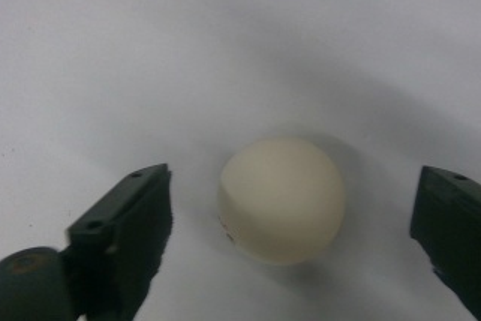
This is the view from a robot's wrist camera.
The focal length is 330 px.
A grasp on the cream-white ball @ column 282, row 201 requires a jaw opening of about 4 centimeters.
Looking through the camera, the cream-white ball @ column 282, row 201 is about 9 centimeters away.
